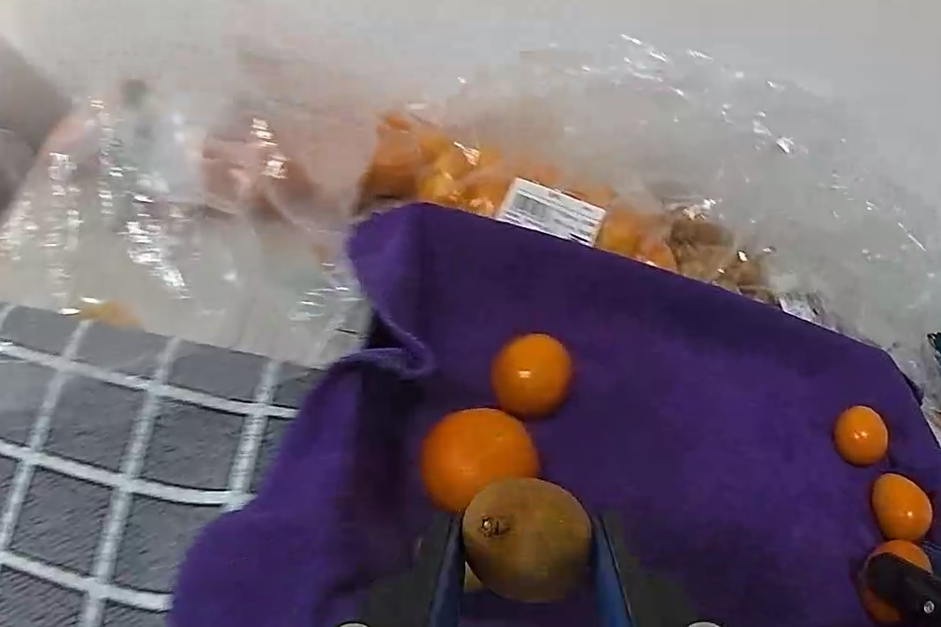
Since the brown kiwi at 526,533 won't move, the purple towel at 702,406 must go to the left in the image to meet it.
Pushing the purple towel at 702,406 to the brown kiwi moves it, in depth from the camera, closer
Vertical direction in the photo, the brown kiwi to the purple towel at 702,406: up.
